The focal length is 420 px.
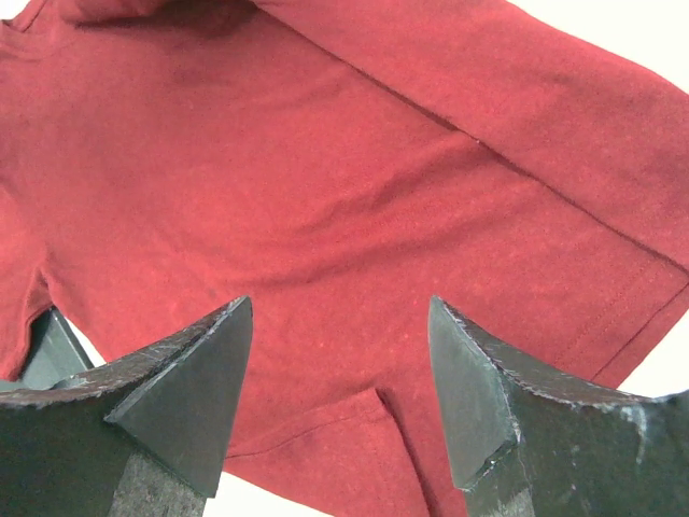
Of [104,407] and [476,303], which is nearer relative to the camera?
[104,407]

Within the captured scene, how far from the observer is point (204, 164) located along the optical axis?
331 mm

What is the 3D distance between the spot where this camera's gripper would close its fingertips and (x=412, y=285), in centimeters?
12.1

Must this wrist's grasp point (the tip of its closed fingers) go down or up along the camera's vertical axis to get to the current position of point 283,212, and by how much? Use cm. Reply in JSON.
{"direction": "up", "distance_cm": 4.9}

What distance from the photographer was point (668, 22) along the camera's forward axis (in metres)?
0.228

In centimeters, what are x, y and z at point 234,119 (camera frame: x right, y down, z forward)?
(-9.1, -10.5, 32.4)

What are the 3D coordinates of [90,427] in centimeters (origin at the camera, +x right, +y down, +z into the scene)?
(-3.8, 2.5, 6.0)

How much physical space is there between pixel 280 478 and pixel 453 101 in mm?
268

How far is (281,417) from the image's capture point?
28.9 centimetres

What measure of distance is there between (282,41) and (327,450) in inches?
11.39

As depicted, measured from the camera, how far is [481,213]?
0.251 m

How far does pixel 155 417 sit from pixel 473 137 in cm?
23.1

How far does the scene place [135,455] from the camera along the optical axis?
72mm

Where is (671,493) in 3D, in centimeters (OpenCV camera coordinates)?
(3.0, 2.3, 4.0)

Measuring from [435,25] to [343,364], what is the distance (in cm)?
22.5

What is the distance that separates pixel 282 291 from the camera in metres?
0.295

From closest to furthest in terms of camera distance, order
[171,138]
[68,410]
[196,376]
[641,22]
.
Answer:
1. [68,410]
2. [196,376]
3. [641,22]
4. [171,138]

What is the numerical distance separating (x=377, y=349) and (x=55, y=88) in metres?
0.403

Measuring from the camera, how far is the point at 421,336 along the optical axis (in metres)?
0.258

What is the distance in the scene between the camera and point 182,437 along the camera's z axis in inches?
3.60

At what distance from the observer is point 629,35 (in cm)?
23.4

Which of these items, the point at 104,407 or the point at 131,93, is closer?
the point at 104,407

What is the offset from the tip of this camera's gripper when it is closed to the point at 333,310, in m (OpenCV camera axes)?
(-0.008, 0.017, 0.131)

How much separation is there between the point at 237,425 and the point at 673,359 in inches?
10.66

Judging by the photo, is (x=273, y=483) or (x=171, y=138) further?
(x=171, y=138)

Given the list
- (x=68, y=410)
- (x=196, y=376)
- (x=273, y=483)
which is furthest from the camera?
(x=273, y=483)

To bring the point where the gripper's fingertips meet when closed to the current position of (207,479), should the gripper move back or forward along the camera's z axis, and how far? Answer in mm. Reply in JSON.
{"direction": "back", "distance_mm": 43}
